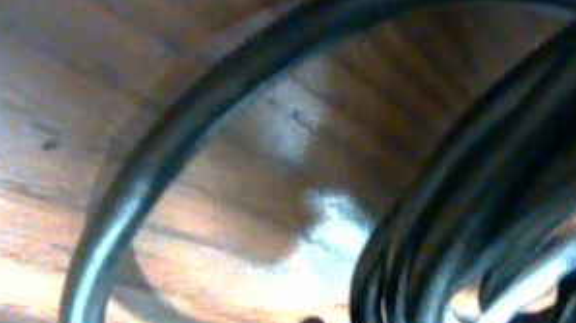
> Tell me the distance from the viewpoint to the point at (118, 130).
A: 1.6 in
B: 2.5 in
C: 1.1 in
B
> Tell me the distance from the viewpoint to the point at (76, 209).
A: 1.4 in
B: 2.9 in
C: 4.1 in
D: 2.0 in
B
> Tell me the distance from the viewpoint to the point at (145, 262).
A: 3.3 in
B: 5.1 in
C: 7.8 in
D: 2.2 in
A
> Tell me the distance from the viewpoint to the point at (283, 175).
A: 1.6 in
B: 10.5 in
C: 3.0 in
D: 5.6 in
C
